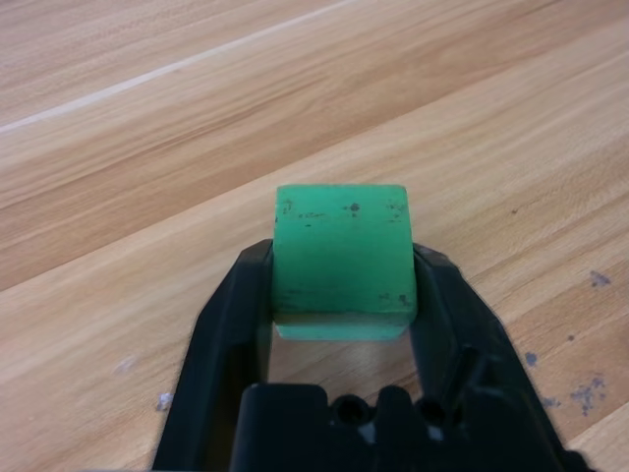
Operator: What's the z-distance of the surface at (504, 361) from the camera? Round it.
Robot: 3 inches
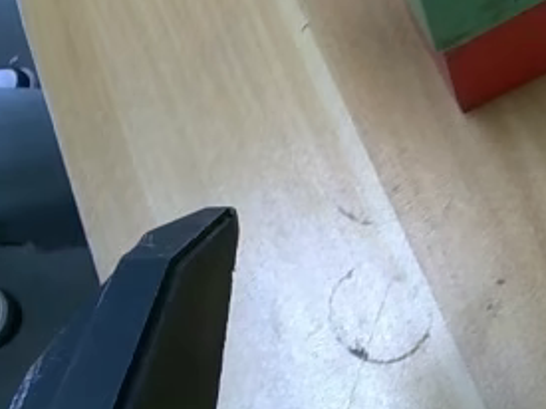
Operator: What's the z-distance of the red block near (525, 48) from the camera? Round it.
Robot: 8 inches
